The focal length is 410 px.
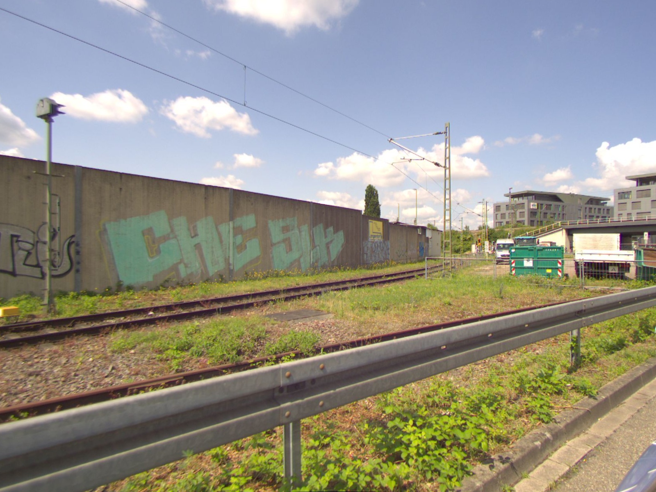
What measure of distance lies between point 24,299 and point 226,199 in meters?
8.82

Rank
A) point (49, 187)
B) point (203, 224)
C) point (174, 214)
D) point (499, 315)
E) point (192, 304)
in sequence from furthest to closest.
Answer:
1. point (203, 224)
2. point (174, 214)
3. point (192, 304)
4. point (49, 187)
5. point (499, 315)

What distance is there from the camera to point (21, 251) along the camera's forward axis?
1200 cm

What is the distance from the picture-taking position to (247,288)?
608 inches

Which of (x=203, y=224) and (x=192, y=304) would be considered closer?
(x=192, y=304)

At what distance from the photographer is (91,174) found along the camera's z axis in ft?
44.0

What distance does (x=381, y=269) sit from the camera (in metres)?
28.1

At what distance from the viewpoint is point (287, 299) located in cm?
1215

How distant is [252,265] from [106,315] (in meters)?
9.45

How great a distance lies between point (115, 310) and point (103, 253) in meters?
4.74

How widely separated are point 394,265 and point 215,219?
18069mm

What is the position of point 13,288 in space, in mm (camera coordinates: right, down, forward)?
(-8950, 1176, 11847)

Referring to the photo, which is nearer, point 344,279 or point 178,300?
point 178,300

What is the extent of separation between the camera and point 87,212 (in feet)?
43.8

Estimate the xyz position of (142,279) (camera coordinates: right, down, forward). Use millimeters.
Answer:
(-6637, 1166, 14776)

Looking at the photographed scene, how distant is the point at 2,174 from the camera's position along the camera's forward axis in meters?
11.6

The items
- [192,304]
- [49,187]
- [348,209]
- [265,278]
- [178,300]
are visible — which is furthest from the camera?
[348,209]

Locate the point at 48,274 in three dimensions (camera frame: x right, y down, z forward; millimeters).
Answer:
(-8439, 835, 12514)

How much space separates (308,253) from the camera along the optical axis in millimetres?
22622

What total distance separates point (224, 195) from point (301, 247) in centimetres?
591

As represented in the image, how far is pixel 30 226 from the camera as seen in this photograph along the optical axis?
12.1 metres

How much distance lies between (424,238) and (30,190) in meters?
41.5

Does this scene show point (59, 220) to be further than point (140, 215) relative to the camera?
No
